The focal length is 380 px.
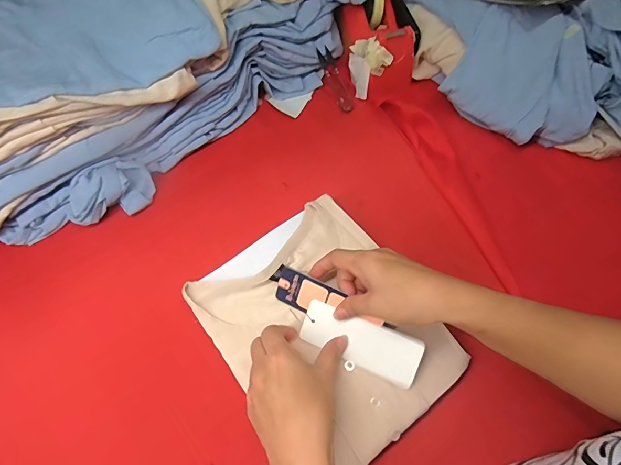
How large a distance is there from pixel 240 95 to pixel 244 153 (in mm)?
82

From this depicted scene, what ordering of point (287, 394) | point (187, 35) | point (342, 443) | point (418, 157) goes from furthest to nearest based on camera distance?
1. point (418, 157)
2. point (187, 35)
3. point (342, 443)
4. point (287, 394)

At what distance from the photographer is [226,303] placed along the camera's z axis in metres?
0.42

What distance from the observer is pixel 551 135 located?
51.2 centimetres

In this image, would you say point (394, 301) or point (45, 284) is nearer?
point (394, 301)

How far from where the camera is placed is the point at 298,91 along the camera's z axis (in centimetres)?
58.7

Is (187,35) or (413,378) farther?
(187,35)

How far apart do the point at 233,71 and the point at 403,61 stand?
238 millimetres

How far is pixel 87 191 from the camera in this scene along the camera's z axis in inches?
18.96

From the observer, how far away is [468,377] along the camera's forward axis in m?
0.40

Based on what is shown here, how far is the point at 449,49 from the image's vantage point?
0.53 m

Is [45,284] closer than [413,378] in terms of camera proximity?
No

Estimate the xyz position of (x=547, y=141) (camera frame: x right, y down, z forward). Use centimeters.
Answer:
(32.7, -12.5, 52.4)

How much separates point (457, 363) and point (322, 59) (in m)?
0.45

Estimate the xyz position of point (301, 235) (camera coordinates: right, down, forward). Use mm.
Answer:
(-10, 3, 446)

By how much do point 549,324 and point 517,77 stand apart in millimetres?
356

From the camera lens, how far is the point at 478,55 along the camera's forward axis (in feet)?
1.67

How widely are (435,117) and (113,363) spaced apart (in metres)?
0.52

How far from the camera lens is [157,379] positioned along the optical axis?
461 millimetres

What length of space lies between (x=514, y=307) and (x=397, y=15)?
0.46 metres

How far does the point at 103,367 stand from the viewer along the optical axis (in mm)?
445

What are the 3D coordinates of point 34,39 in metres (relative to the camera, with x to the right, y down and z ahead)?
(-0.335, -0.235, 0.462)

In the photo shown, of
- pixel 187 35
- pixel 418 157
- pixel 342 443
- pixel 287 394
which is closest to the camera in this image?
pixel 287 394
